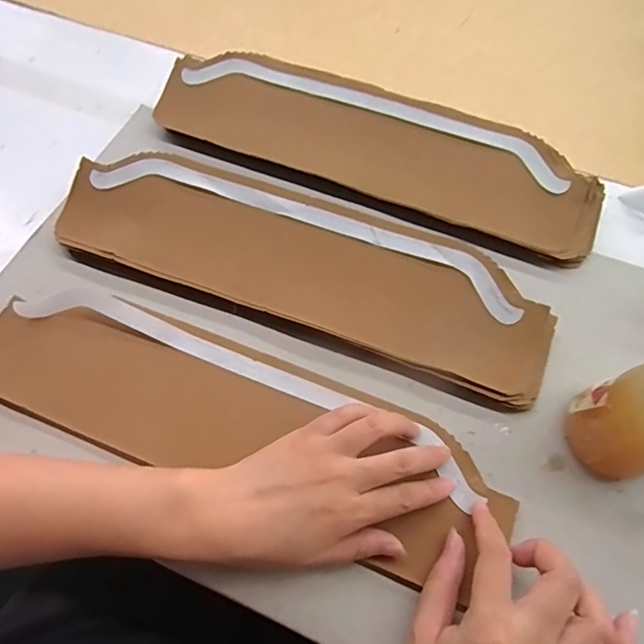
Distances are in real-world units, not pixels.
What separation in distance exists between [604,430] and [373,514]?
16.3 cm

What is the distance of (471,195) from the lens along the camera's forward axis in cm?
44.2

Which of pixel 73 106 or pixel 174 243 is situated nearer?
pixel 174 243

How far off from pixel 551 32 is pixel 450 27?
11.4 cm

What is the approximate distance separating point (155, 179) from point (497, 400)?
34.2 cm

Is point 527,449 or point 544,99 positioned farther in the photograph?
point 544,99

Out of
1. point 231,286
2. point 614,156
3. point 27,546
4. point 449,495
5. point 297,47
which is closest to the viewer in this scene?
point 27,546

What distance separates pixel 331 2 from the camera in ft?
1.924

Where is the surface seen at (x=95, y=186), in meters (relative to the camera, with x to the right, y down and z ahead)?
(-0.203, -0.122, 0.433)

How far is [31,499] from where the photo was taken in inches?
10.98

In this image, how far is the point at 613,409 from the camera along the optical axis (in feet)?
1.024

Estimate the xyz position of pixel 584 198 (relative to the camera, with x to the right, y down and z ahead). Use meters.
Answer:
(0.227, -0.107, 0.419)

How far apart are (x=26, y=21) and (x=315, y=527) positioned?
0.638 metres

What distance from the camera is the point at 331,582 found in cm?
32.2

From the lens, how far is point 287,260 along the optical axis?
411 millimetres

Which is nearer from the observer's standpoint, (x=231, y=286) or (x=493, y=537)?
(x=493, y=537)

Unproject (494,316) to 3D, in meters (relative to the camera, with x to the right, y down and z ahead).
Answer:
(0.134, -0.004, 0.376)

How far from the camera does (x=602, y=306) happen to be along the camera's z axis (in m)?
0.404

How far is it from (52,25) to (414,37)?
415mm

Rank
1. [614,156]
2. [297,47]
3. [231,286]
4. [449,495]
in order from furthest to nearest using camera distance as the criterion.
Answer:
[297,47] > [614,156] > [231,286] > [449,495]

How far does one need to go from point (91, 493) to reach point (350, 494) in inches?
6.04

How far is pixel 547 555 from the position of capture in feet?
0.951

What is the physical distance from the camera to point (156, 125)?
0.495 metres
